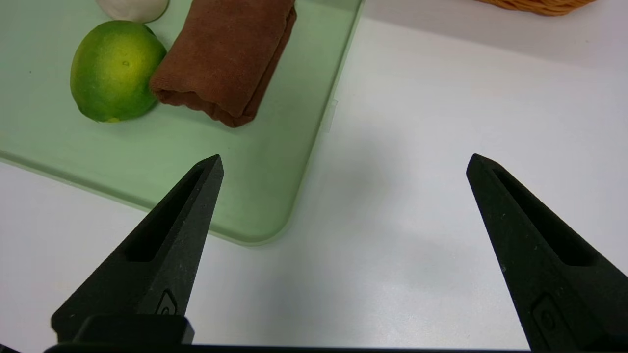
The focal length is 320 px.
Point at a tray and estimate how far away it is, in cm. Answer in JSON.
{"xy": [125, 160], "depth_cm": 28.2}
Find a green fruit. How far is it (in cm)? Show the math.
Pixel: (120, 52)
Edge pixels: (105, 121), (126, 21)
Size in pixels = √((126 − 105)² + (121 − 21)²) = 102 px
Actual size ≈ 7.9 cm
Depth = focal length × actual size / size in pixels = 320 × 7.9 / 102 = 24.8 cm
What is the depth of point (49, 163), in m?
0.287
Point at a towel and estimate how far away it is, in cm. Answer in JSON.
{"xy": [212, 75], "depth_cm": 23.0}
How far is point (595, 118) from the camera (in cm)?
26.2
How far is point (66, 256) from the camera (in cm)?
27.1
